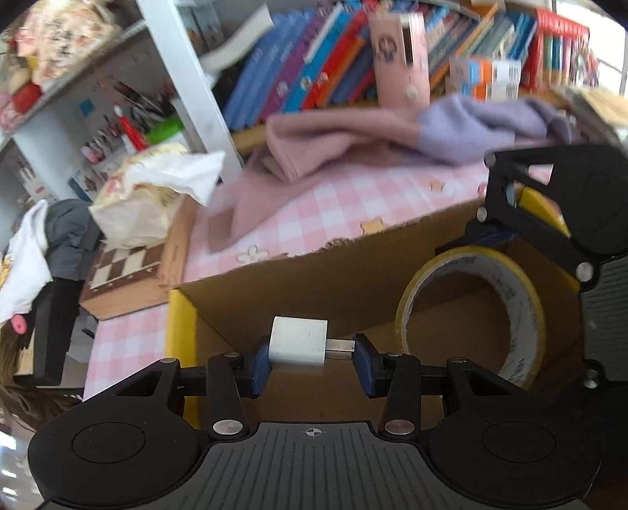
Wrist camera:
- estimated 3D distance, the surface at column 314, row 419 to the surface at column 434, row 78 (cm): 52.9
- depth to the surface at column 189, row 108 (cm): 33.2
- camera distance the surface at column 277, row 377 minus the surface at column 216, row 290 (cm): 6.4
- dist the surface at column 334, row 263 to the surface at column 189, row 108 (cm): 33.1
- far object the surface at column 434, row 78 vs the surface at column 510, row 397: surface at column 434, row 78
- distance the surface at column 510, row 397 to the surface at column 277, row 377 (cm): 19.5
- depth reading for the surface at column 314, row 419 (cm): 20.3
- estimated depth of the surface at column 334, row 263 (cm): 16.7
